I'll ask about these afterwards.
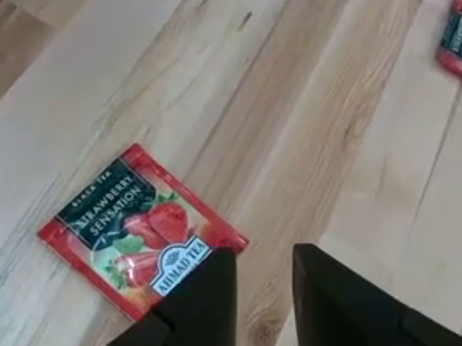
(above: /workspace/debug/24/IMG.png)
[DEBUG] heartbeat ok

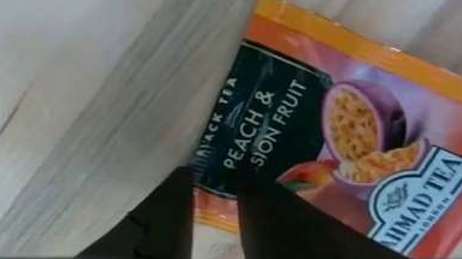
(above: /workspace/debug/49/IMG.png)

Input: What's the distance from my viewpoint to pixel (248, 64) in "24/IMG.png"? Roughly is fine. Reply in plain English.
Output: Looks like 12 in.
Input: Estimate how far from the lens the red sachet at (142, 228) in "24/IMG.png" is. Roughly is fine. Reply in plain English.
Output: Maybe 9 in.
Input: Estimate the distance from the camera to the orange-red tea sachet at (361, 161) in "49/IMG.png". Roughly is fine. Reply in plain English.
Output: It's about 4 in away.
